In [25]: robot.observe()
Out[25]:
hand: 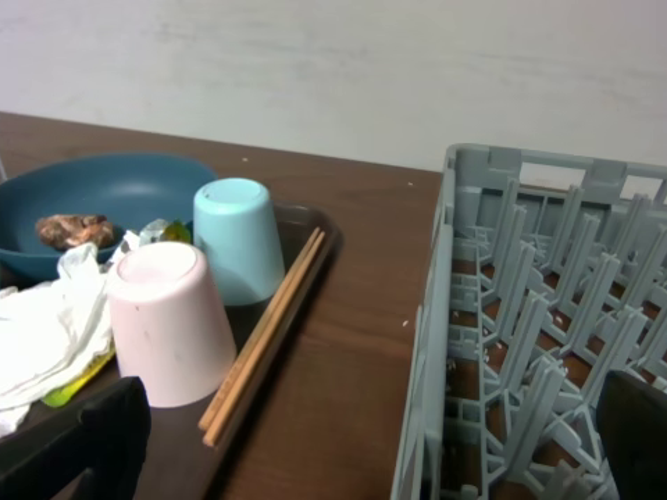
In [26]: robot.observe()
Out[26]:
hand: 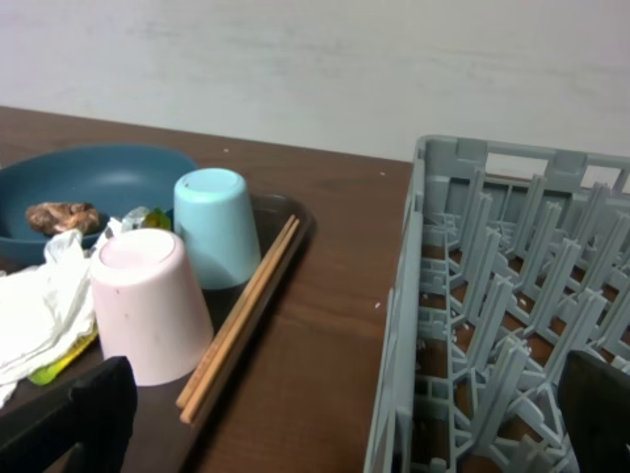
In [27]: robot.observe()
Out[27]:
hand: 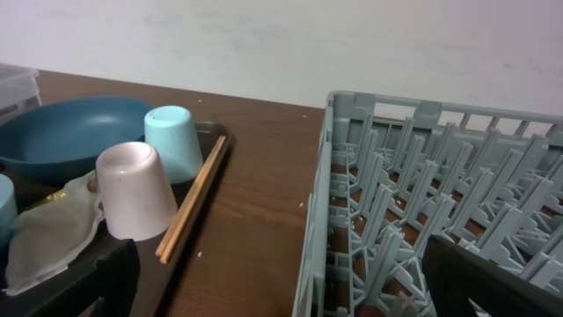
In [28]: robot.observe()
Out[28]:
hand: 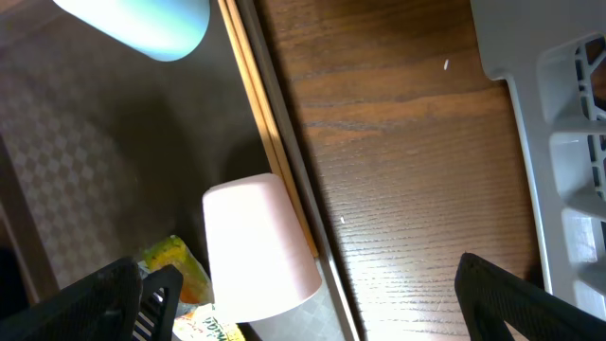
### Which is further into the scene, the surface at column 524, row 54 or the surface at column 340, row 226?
The surface at column 340, row 226

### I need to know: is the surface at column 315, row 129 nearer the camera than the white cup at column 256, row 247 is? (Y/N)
N

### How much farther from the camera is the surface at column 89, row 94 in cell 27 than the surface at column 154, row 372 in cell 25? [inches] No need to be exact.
13 inches

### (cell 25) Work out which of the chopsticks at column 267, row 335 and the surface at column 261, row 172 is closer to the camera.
The chopsticks at column 267, row 335

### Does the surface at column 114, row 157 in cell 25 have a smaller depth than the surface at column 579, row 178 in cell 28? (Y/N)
N

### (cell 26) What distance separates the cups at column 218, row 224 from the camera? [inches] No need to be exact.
Roughly 13 inches

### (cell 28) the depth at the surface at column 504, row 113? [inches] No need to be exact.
Roughly 8 inches

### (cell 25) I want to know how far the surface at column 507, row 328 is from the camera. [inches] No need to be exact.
Roughly 14 inches

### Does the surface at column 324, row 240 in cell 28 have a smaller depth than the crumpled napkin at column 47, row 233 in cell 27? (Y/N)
Y

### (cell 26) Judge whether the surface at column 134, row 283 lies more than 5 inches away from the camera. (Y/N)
Y

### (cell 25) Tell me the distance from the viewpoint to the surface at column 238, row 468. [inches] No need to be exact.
Roughly 10 inches

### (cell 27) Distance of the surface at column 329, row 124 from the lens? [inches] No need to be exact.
Roughly 12 inches

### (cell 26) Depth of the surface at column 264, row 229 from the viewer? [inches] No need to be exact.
Roughly 17 inches

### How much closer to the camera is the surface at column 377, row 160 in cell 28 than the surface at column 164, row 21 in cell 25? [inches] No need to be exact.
15 inches

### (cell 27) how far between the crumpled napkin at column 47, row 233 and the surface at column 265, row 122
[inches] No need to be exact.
Roughly 14 inches

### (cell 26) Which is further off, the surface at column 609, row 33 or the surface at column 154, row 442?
The surface at column 609, row 33

